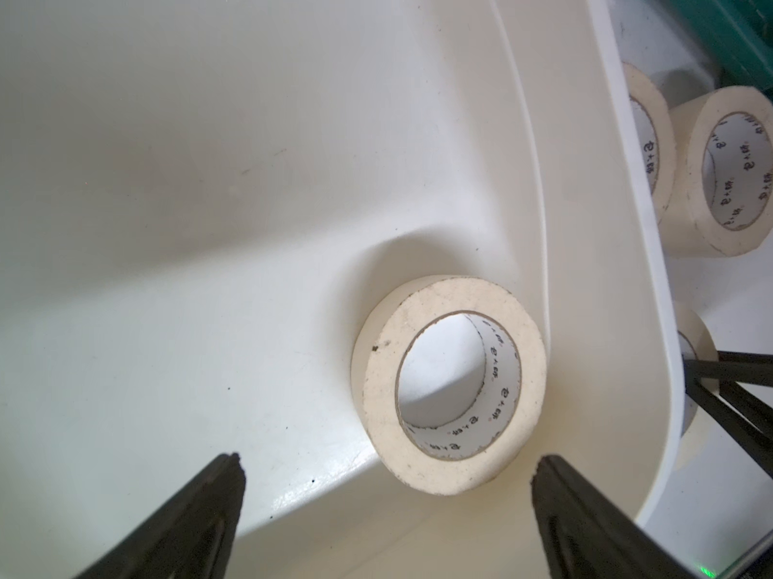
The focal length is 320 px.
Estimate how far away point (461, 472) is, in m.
0.182
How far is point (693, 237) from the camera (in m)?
0.239
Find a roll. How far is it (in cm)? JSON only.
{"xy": [447, 457], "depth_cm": 18.2}
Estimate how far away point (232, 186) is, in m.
0.174
